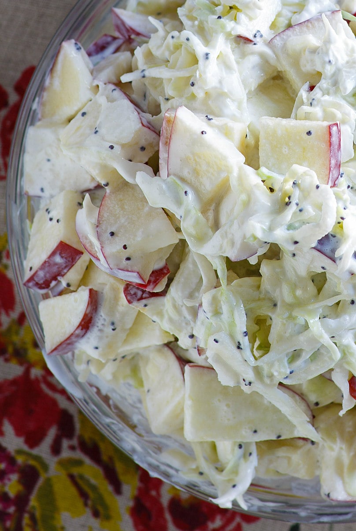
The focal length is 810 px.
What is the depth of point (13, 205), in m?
0.262
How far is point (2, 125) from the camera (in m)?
0.289
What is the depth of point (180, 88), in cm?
20.7
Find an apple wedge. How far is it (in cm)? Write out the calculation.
Position in the image: (229, 411)
Opposite edges: (185, 395), (298, 436)
Apparent size = √((298 − 185)² + (436 − 395)²) = 120 px
Physical size ≈ 3.3 cm
Depth = focal length × physical size ÷ apparent size = 810 × 3.3 ÷ 120 = 22.3 cm
